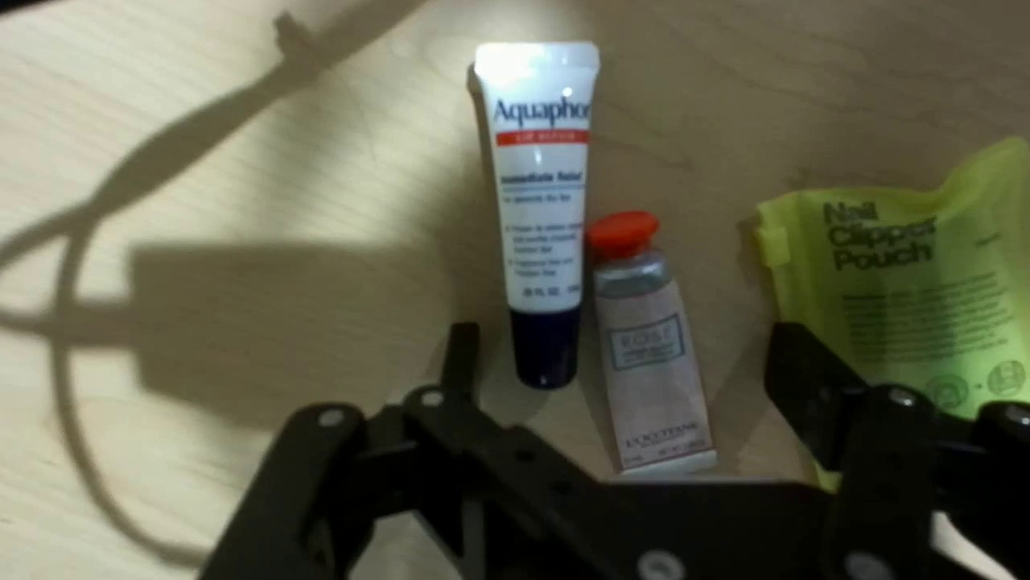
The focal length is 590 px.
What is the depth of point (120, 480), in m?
0.173
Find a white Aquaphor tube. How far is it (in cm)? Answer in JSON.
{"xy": [541, 202], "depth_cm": 13.8}
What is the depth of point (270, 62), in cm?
14.4
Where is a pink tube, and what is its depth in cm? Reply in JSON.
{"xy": [656, 374], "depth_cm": 15.7}
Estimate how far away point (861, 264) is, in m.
0.147
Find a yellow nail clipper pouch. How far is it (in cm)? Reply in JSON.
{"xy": [909, 283], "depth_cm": 14.5}
